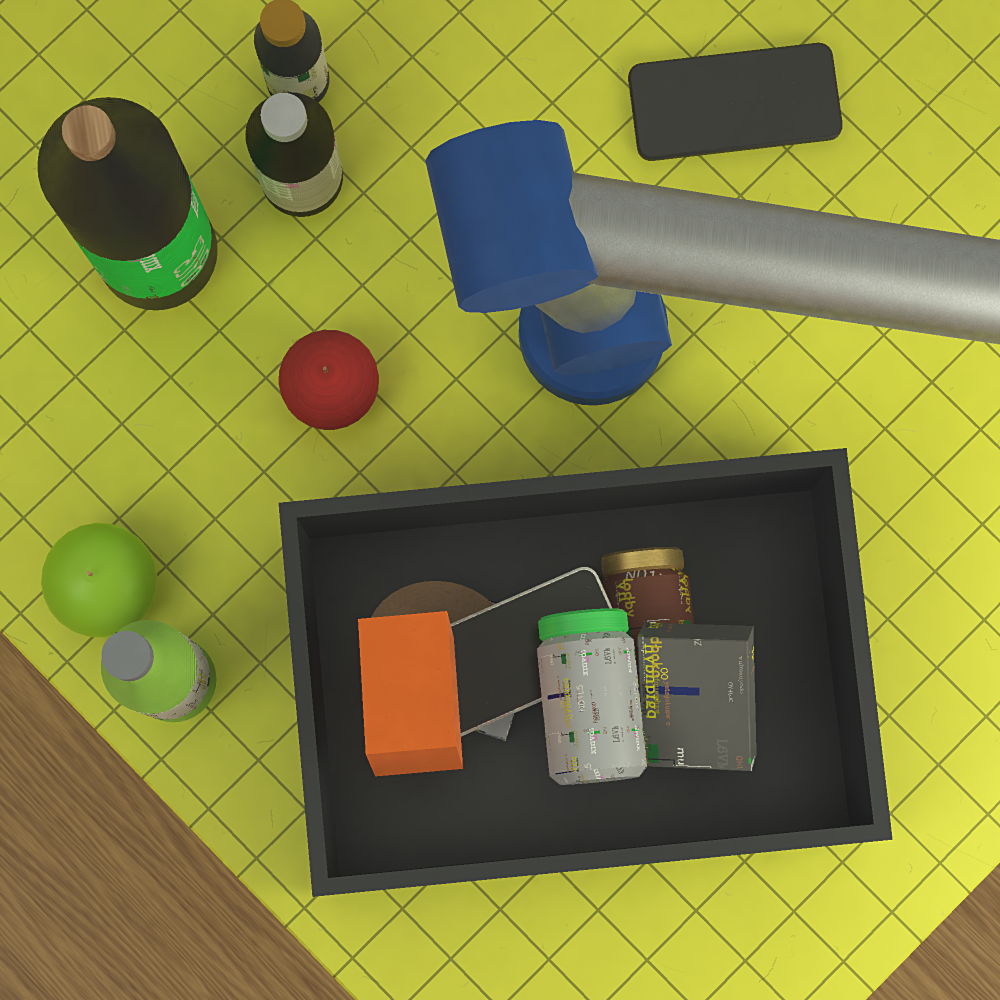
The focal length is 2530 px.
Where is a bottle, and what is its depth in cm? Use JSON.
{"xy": [294, 154], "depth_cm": 170.4}
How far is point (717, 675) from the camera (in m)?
1.66
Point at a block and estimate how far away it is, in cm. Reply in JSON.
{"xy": [410, 694], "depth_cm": 162.8}
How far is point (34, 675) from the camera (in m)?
2.53
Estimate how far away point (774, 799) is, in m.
1.77
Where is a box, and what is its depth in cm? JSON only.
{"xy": [698, 695], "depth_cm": 167.0}
